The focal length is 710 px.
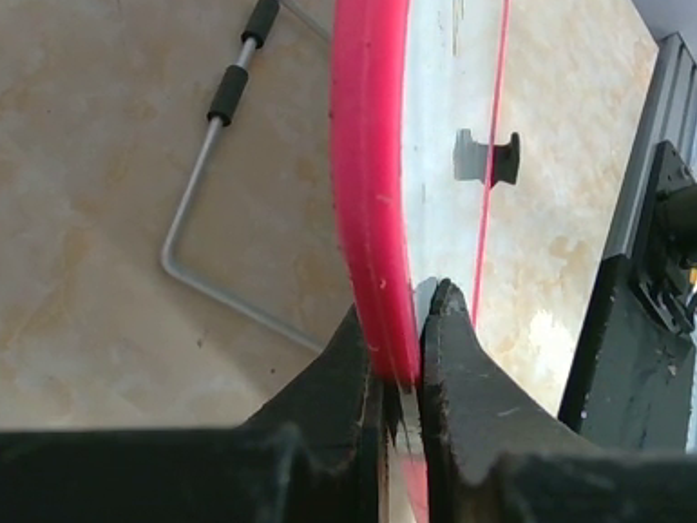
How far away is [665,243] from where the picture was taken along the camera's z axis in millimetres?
550

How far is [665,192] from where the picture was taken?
579 millimetres

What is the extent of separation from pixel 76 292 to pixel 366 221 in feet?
0.565

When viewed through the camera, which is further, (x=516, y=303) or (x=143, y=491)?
(x=516, y=303)

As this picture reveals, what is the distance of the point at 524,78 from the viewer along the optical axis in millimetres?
481

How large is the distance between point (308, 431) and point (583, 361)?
15.66 inches

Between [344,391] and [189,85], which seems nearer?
[344,391]

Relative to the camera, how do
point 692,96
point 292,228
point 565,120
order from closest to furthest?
point 292,228 → point 565,120 → point 692,96

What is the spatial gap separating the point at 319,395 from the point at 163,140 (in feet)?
0.638

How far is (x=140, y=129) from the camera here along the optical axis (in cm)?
25.8

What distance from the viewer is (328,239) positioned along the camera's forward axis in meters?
0.309

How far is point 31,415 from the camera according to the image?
0.211 meters

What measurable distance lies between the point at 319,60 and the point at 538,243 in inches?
7.46

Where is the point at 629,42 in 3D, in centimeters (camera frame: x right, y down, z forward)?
(27.4, -21.3, 65.8)

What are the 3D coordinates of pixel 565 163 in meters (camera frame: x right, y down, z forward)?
(0.155, -0.070, 0.491)

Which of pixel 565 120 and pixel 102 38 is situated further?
pixel 565 120

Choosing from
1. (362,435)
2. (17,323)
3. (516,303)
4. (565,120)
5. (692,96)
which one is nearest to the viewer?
(362,435)

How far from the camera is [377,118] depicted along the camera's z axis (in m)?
0.076

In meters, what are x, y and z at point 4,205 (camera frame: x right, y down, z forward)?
(-0.103, -0.017, 0.219)

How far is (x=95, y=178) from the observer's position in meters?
0.241

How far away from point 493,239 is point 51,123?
0.810 feet

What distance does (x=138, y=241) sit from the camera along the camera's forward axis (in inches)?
9.73

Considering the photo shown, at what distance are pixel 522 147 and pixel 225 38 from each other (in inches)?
9.04
